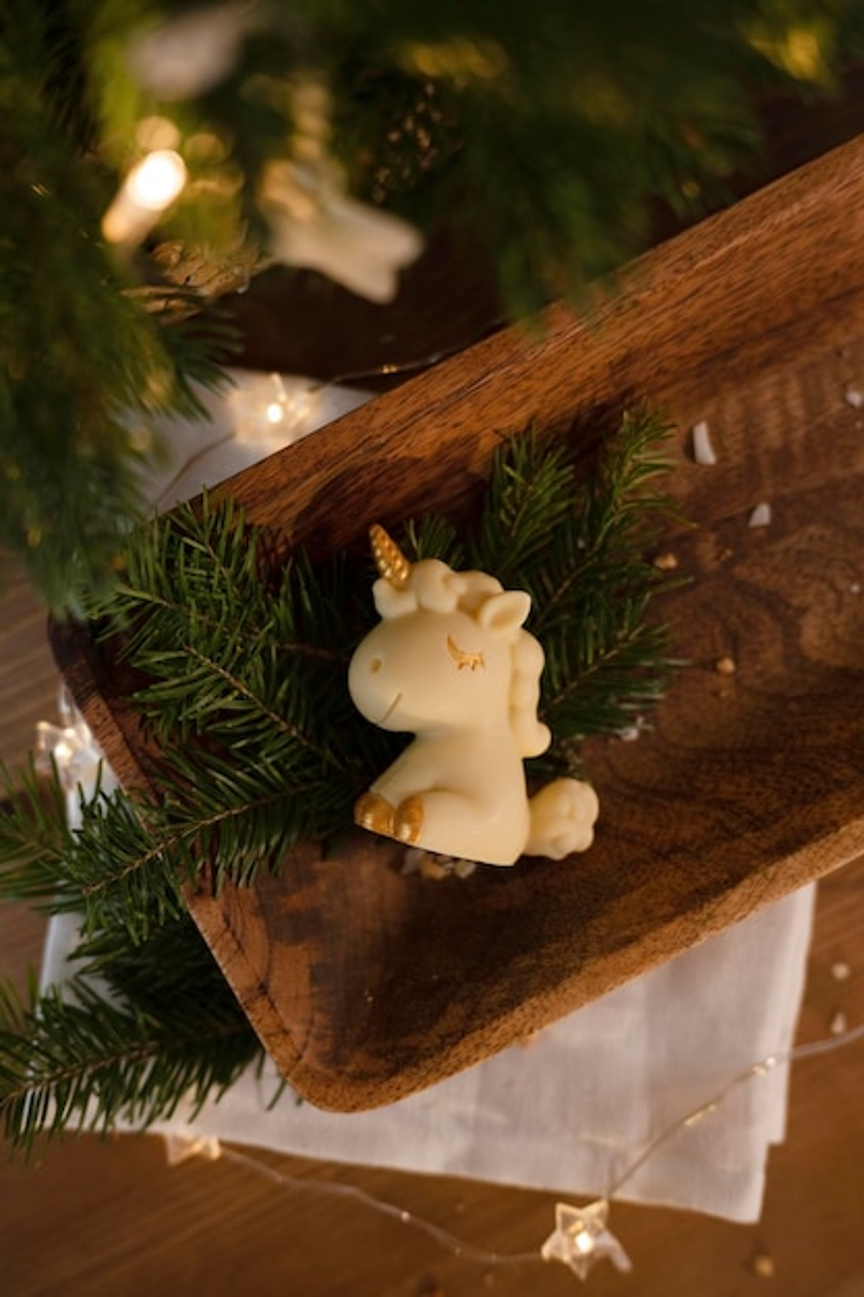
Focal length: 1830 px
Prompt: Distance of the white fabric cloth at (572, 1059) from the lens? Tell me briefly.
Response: About 459 millimeters from the camera.

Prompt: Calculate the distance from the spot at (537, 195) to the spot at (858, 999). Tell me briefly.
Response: Around 274 millimeters.

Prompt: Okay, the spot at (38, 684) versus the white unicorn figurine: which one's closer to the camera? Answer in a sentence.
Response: That would be the white unicorn figurine.

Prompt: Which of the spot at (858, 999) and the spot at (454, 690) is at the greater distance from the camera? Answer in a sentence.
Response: That's the spot at (858, 999).

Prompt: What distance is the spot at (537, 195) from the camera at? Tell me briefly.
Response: Approximately 259 millimeters.

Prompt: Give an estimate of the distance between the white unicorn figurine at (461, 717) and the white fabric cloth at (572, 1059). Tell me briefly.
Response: roughly 135 millimeters

